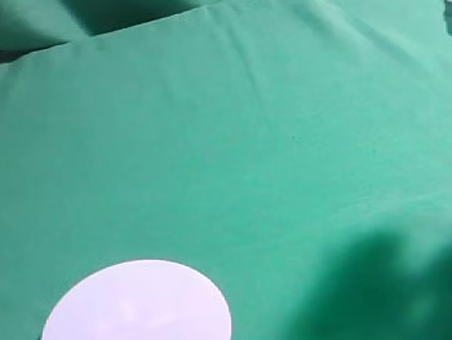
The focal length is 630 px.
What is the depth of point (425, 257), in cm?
42.2
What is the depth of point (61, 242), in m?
0.476
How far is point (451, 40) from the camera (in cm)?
58.0
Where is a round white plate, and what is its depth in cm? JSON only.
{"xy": [138, 336], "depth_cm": 40.1}
